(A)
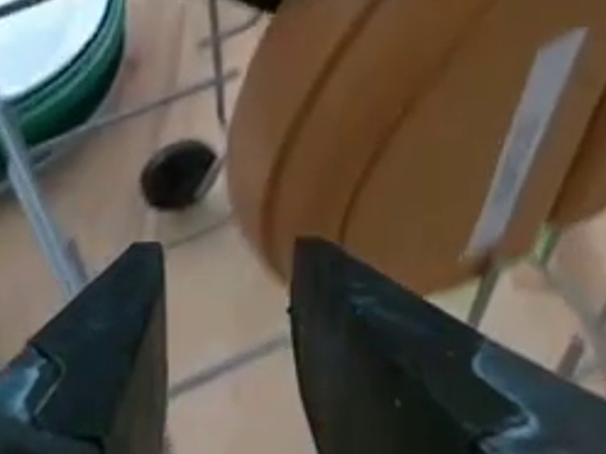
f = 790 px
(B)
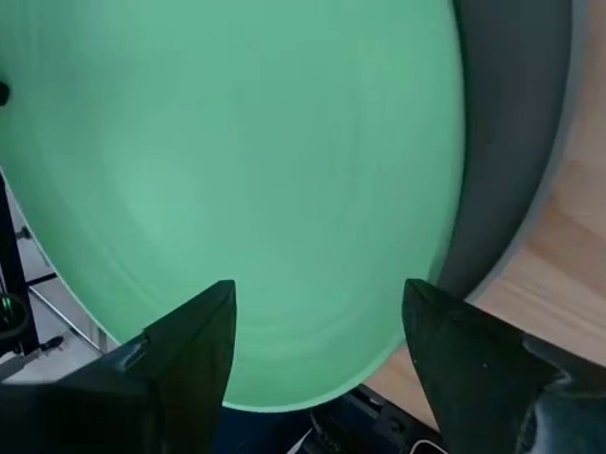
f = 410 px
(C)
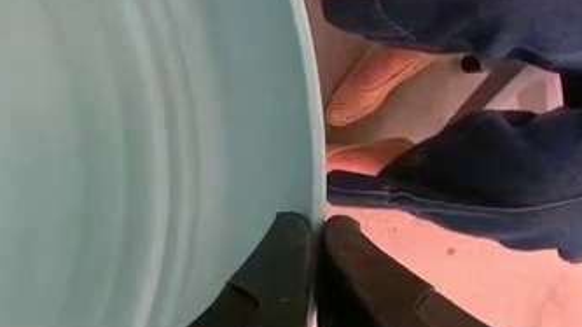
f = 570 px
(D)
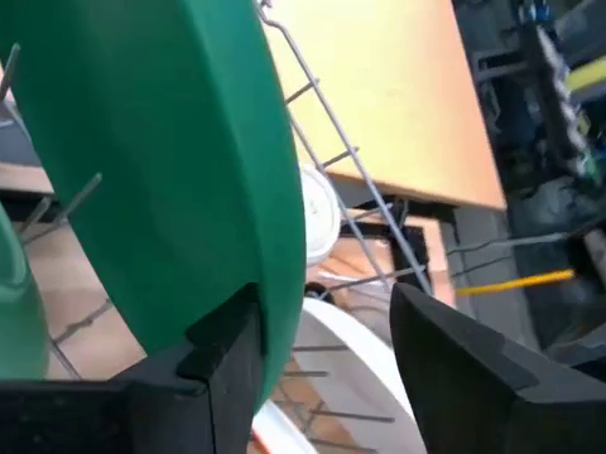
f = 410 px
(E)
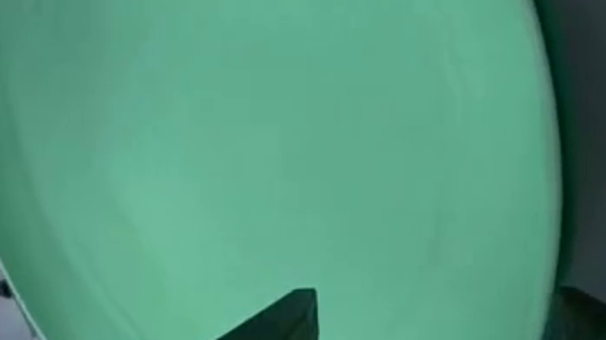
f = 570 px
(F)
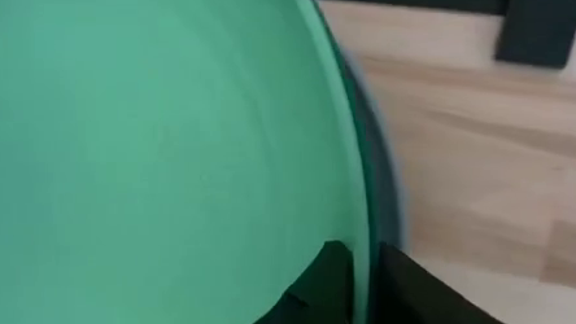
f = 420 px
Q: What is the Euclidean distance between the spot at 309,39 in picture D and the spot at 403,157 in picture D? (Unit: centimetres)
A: The distance separating the spot at 309,39 in picture D and the spot at 403,157 in picture D is roughly 26.6 centimeters.
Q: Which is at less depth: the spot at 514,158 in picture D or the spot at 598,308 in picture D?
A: Of the spot at 514,158 in picture D and the spot at 598,308 in picture D, the shallower in depth is the spot at 598,308 in picture D.
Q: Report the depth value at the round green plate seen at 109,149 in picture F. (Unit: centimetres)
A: The distance between the lens and the round green plate seen at 109,149 in picture F is 15.5 centimeters.
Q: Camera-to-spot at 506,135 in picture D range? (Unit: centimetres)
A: Along the camera's viewing axis, the spot at 506,135 in picture D is 266.5 centimeters out.
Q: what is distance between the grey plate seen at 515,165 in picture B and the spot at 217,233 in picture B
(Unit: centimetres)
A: The vector from the grey plate seen at 515,165 in picture B to the spot at 217,233 in picture B has a length of 13.2 centimeters.
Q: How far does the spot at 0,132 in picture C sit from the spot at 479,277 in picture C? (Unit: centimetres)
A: The distance of the spot at 479,277 in picture C from the spot at 0,132 in picture C is about 124.8 centimeters.
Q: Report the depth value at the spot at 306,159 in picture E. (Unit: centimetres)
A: From where the picture was taken, the spot at 306,159 in picture E is about 19.1 centimeters away.
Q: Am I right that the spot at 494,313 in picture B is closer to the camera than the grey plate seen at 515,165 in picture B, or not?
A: Nope
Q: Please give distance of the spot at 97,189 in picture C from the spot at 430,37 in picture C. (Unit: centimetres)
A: As the crow flies, the spot at 97,189 in picture C to the spot at 430,37 in picture C is 54.0 centimeters.
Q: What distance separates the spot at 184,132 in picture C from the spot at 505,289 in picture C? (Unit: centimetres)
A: The real-world distance between the spot at 184,132 in picture C and the spot at 505,289 in picture C is approximately 130.7 centimeters.
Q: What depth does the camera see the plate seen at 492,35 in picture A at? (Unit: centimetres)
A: The plate seen at 492,35 in picture A is at a depth of 13.7 centimeters.
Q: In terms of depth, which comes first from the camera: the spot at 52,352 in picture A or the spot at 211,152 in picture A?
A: Comparing the spot at 52,352 in picture A with the spot at 211,152 in picture A, the nearer to the camera is the spot at 52,352 in picture A.
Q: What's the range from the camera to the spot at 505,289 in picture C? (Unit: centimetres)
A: Seen from the camera, the spot at 505,289 in picture C lies at a depth of 131.2 centimeters.
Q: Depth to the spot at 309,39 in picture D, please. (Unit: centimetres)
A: Seen from the camera, the spot at 309,39 in picture D lies at a depth of 64.3 centimeters.
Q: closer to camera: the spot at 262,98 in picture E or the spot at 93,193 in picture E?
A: Between the spot at 262,98 in picture E and the spot at 93,193 in picture E, the one that comes first in depth is the spot at 262,98 in picture E.
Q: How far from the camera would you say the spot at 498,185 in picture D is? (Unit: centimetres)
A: The range from the camera to the spot at 498,185 in picture D is 111.3 centimeters.
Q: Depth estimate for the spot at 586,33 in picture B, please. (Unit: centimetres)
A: The picture puts the spot at 586,33 in picture B at a depth of 11.5 centimeters.
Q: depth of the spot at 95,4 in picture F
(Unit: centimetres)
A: The range from the camera to the spot at 95,4 in picture F is 14.9 centimeters.
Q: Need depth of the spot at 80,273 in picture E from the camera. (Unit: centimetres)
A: From the look of it, the spot at 80,273 in picture E is 26.2 centimeters from the camera.
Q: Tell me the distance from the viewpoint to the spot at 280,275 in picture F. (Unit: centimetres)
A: The estimated depth of the spot at 280,275 in picture F from the camera is 12.7 centimeters.
